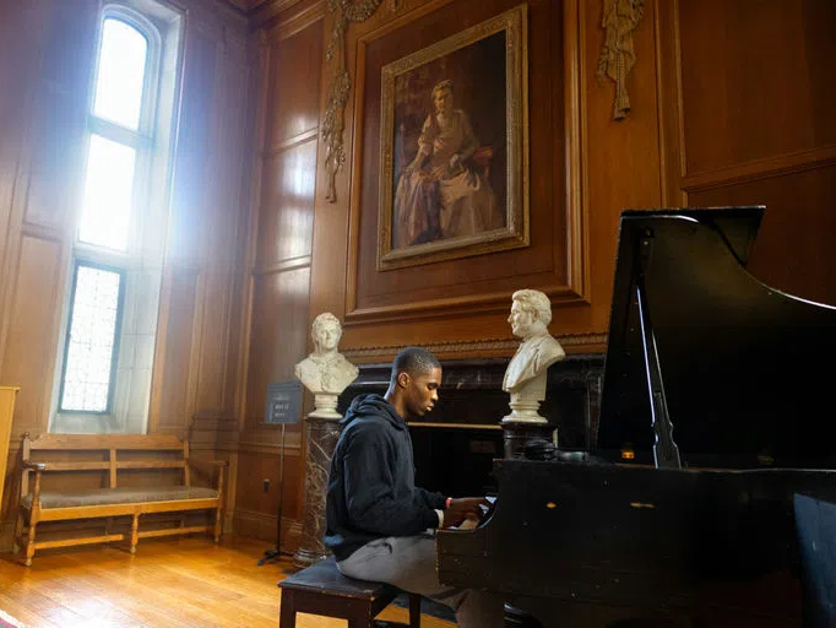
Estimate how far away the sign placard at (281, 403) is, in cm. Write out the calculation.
Endpoints: (283, 381), (283, 425)
Actual size ≈ 33.1 cm
Size in the image = 425 - 381 = 44 px
Focal length ≈ 620 px
Distance from the camera = focal length · actual size / size in the image = 620 · 33.1 / 44 = 466.4 cm
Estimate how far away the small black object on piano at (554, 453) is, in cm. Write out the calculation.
Endpoints: (523, 450), (589, 454)
Actual size ≈ 22.6 cm
Size in the image = √((589 - 523)² + (454 - 450)²) = 66 px
Distance from the camera = focal length · actual size / size in the image = 620 · 22.6 / 66 = 212.3 cm
